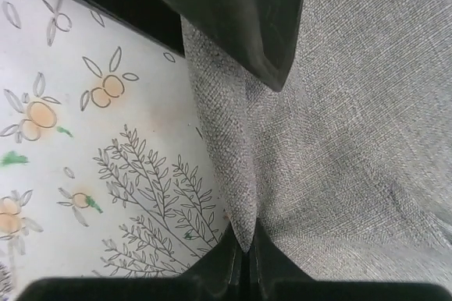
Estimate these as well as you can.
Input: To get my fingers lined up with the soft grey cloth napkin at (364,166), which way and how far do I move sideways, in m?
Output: right 0.054m
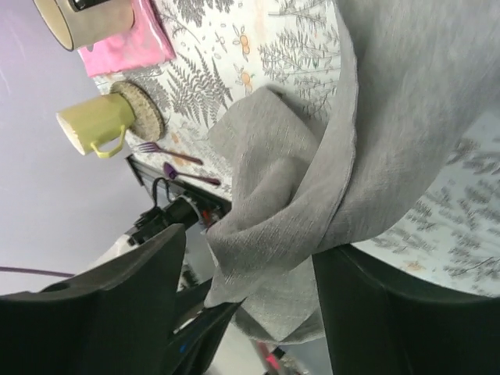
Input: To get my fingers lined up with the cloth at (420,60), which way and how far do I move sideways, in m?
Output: right 0.075m
